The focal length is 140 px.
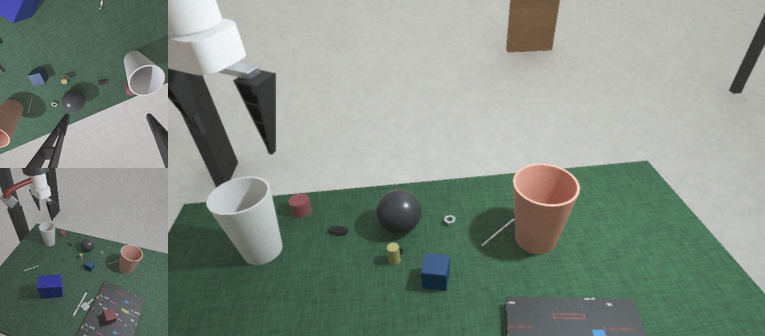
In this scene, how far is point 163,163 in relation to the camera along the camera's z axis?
82.52 inches

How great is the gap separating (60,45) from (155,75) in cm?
23.7

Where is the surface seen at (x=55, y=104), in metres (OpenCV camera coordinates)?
(-0.084, 0.062, 0.439)

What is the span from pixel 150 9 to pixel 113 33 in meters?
0.096

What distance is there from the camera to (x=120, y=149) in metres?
1.932

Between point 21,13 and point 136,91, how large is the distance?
265 millimetres

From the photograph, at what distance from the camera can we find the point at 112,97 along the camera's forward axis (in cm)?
42.2

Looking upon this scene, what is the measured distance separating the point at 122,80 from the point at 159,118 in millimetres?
1487

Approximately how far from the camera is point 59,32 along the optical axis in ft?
1.065

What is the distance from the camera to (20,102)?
17.97 inches

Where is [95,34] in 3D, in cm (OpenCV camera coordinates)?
(2.8, -11.9, 32.0)

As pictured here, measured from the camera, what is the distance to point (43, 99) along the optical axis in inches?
17.44

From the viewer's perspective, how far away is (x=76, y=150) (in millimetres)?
1978

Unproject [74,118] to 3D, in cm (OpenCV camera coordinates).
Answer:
(-3.0, 12.1, 48.5)

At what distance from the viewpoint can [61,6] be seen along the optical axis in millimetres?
294

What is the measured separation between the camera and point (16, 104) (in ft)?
1.458
